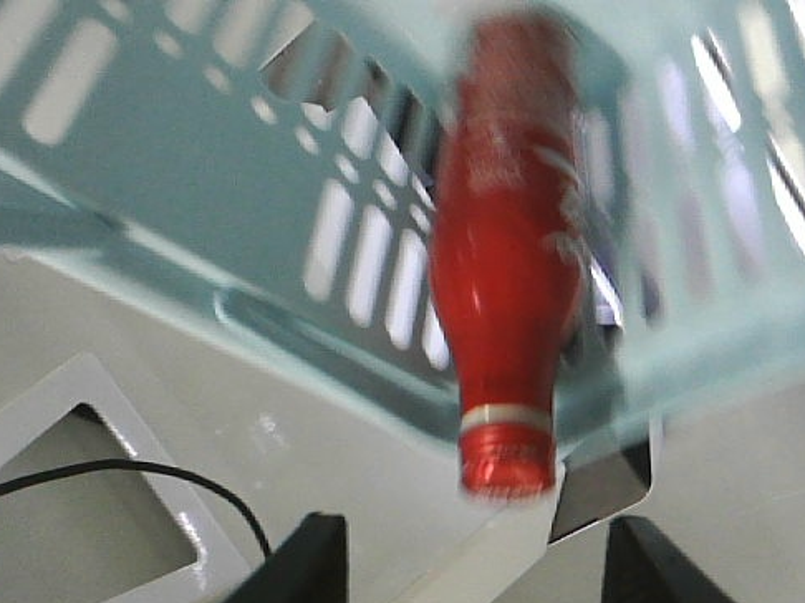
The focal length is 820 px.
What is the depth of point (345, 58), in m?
0.333
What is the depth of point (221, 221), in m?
0.255
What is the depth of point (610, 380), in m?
0.262
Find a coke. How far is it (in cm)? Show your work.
Pixel: (506, 280)
Opposite edges: (431, 255), (583, 255)
Size in pixels = 583 - 431 = 152 px
Physical size ~ 4.9 cm
Distance = focal length * physical size / size in pixels = 820 * 4.9 / 152 = 26.4 cm
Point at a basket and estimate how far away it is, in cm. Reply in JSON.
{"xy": [199, 183], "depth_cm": 25.8}
